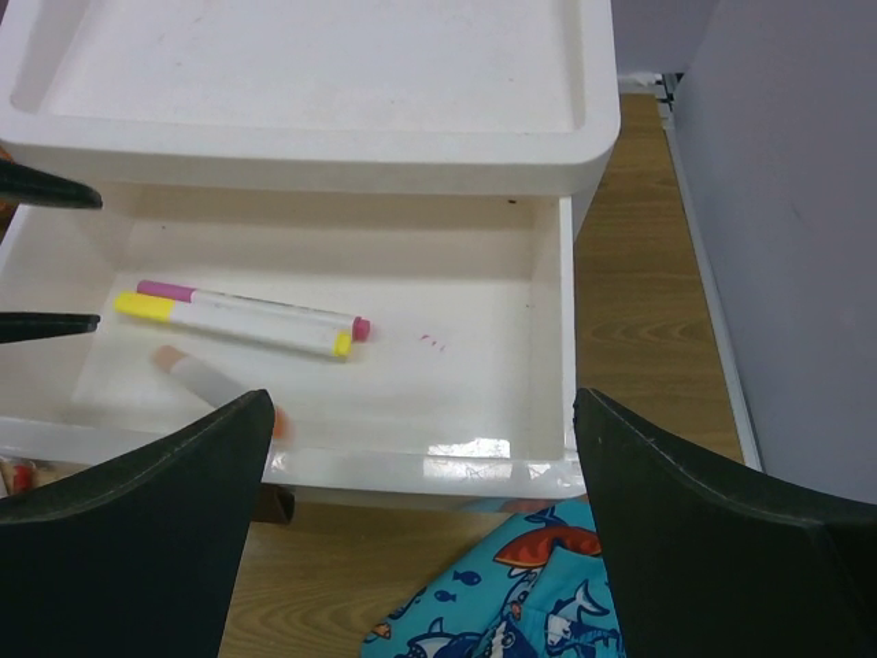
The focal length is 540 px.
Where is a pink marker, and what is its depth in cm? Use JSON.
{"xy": [358, 325], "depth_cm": 27.4}
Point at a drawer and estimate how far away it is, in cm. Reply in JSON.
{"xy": [452, 405], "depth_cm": 26.7}
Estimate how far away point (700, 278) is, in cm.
49.8
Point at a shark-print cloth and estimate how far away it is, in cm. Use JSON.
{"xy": [528, 595], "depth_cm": 36.1}
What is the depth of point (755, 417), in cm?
48.7
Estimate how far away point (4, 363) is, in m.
0.222
